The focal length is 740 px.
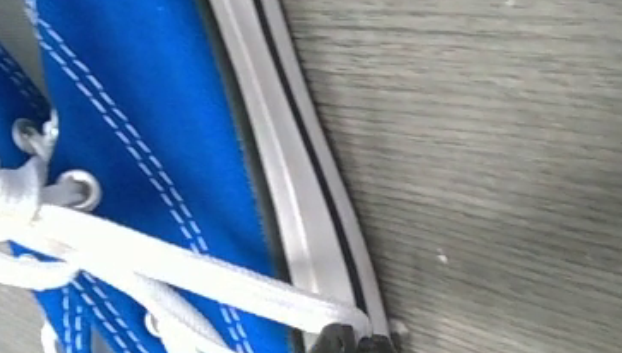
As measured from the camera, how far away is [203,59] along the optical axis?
0.498 feet

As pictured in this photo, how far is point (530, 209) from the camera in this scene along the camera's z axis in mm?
141

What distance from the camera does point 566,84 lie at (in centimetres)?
13.0

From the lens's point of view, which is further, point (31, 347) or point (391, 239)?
point (31, 347)

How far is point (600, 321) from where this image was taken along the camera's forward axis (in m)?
0.136

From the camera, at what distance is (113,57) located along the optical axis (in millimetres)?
162

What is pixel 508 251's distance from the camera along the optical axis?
0.482 feet

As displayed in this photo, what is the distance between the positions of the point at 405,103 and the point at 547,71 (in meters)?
0.033

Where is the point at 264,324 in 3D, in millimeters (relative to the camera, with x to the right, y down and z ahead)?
(-10, 32, 159)

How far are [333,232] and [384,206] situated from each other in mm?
14

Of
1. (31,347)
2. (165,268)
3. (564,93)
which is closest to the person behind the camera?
(564,93)

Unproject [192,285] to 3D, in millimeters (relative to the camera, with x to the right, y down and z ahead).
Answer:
(-24, 22, 150)

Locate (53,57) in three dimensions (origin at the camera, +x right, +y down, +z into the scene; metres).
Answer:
(-0.055, -0.025, 0.167)

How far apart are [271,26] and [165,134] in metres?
0.032

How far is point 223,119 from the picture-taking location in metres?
0.153

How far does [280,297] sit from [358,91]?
4.8 centimetres

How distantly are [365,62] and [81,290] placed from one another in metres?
0.082

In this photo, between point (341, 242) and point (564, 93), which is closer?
point (564, 93)

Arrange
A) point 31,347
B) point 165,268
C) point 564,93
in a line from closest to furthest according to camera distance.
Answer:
point 564,93, point 165,268, point 31,347

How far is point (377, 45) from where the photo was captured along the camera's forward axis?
0.513 ft

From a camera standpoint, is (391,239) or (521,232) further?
(391,239)

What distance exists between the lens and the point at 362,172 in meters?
0.168

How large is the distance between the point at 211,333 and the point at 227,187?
33 mm
